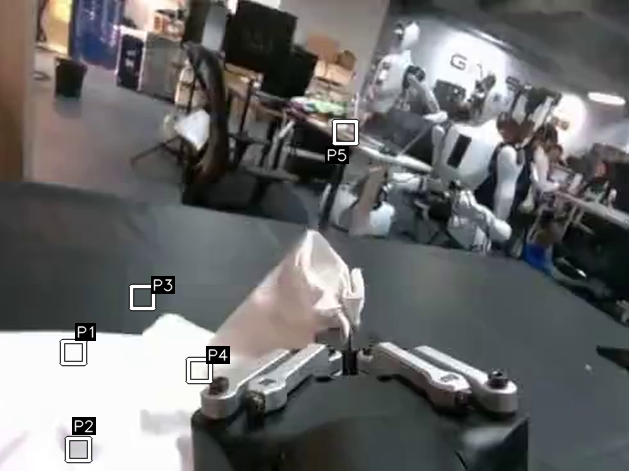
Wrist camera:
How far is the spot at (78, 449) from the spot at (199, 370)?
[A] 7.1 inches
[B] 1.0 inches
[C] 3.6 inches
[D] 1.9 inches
[C]
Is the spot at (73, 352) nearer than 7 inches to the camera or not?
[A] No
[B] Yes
[A]
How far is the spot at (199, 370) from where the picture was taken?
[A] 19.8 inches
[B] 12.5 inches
[B]
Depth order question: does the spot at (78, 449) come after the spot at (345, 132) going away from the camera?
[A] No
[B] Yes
[A]
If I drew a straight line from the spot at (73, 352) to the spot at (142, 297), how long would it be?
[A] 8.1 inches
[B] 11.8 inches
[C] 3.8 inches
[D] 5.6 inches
[C]
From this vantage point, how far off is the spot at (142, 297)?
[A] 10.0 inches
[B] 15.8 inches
[B]
